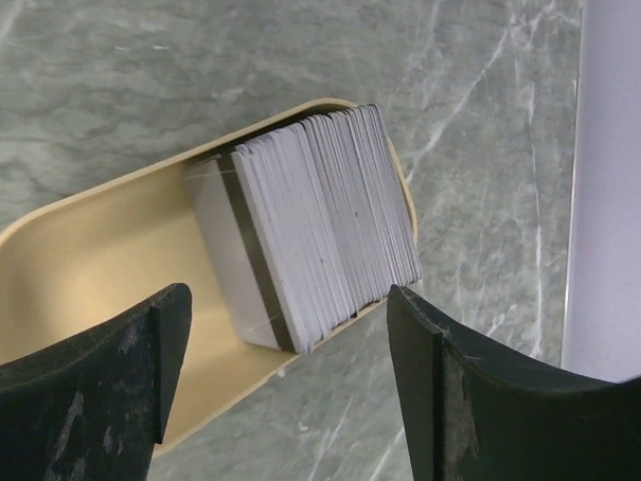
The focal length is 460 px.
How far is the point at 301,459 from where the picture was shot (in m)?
0.257

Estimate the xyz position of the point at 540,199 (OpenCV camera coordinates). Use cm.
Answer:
(17.3, -3.2, 36.6)

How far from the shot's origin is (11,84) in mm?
181

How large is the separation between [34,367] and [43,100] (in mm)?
149

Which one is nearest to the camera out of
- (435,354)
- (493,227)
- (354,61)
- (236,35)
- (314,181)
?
(435,354)

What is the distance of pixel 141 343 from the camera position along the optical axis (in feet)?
0.352

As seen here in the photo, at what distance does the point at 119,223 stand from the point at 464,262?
226 millimetres

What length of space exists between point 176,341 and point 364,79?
19.9cm

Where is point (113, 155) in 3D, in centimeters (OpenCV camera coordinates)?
(-9.3, -3.8, 20.3)

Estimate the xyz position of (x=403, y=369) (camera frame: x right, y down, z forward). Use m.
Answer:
(0.022, 0.035, 0.125)

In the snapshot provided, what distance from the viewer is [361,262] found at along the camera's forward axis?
20.4 cm

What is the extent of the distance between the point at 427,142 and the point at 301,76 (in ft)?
0.322

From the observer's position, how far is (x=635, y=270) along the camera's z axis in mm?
394

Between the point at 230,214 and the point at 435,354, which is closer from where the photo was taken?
the point at 435,354

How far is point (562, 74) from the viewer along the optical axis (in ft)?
1.239

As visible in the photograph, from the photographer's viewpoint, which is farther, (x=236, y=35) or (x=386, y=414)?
(x=386, y=414)

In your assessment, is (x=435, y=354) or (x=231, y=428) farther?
(x=231, y=428)

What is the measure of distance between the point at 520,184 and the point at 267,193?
245 millimetres

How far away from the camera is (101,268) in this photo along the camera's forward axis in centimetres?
19.9

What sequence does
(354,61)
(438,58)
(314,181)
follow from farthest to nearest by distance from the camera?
1. (438,58)
2. (354,61)
3. (314,181)

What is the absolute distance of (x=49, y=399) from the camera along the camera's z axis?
0.222 ft

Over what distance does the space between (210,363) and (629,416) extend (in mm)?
198

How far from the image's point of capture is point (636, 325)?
392 mm
